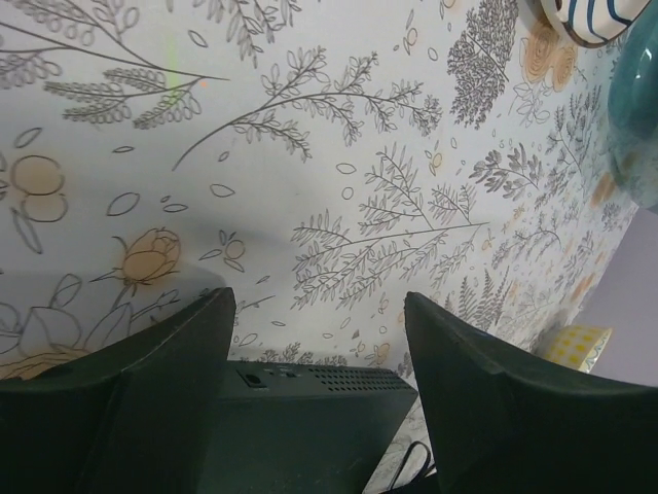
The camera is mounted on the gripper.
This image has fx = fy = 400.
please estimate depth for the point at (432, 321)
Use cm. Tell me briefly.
From where the picture was taken, the point at (432, 321) is about 11.3 centimetres away.

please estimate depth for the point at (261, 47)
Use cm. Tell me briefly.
From where the picture was taken, the point at (261, 47) is about 12.1 centimetres away.

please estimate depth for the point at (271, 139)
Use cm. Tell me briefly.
From where the picture was taken, the point at (271, 139) is about 13.7 centimetres away.

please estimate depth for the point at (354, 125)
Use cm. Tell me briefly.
From where the picture was taken, the point at (354, 125) is about 15.8 centimetres away.

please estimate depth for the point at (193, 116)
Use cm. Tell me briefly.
From where the picture was taken, the point at (193, 116) is about 11.7 centimetres away.

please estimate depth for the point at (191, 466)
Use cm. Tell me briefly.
From where the picture was taken, the point at (191, 466) is about 10.5 centimetres away.

